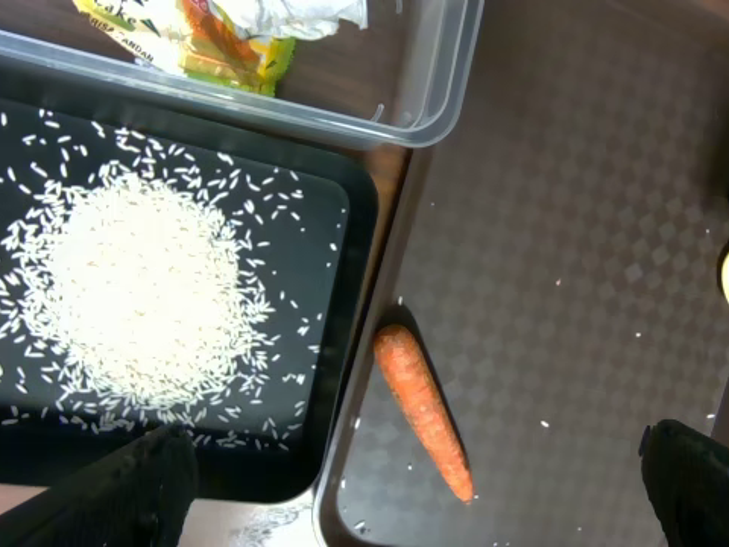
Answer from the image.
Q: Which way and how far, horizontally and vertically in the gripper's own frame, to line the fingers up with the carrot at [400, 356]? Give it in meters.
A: Left by 0.008 meters, then down by 0.096 meters.
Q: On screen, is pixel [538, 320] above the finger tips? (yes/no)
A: Yes.
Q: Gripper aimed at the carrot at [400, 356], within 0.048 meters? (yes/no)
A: No.
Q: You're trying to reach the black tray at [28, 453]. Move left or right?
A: Left.
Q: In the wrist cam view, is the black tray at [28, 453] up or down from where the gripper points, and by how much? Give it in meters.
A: Down by 0.122 meters.
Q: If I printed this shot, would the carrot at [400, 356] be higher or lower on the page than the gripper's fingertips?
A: Higher.
